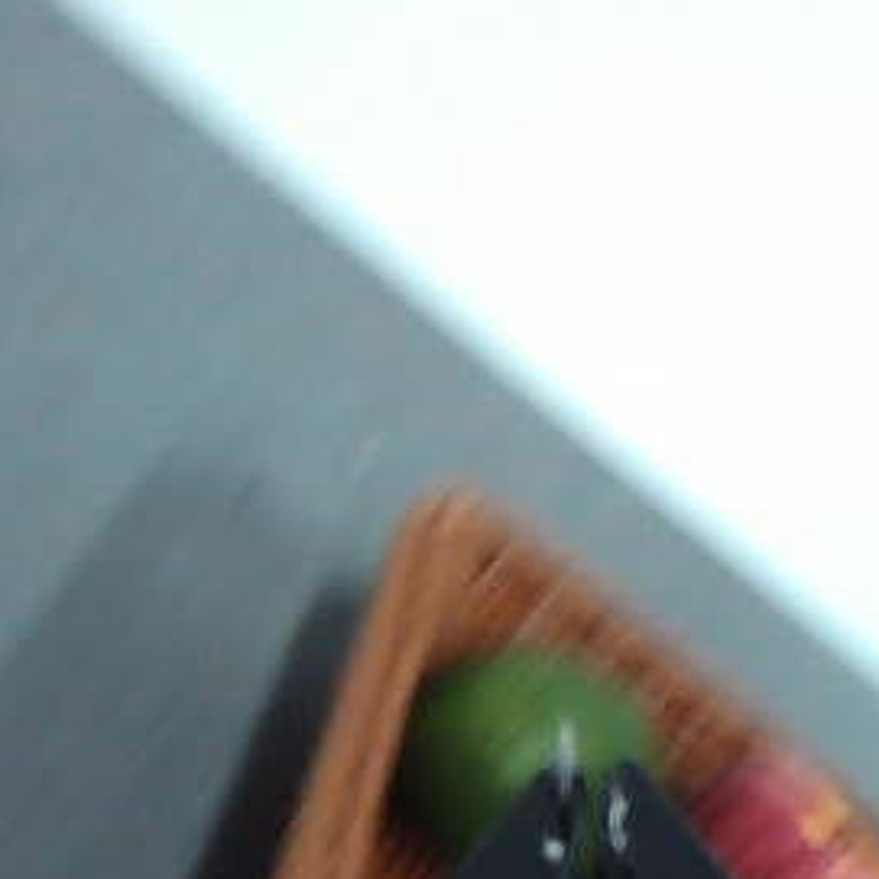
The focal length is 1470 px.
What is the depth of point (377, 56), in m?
0.702
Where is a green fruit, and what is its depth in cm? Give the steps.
Position in the image: (491, 718)
Opposite edges: (401, 787), (616, 687)
Apparent size = sqrt((616 - 401)^2 + (787 - 687)^2) = 237 px
Physical size ≈ 5.8 cm
Distance from the camera = focal length * physical size / apparent size = 1470 * 5.8 / 237 = 36.0 cm
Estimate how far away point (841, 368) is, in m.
0.752
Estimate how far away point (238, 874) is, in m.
0.333
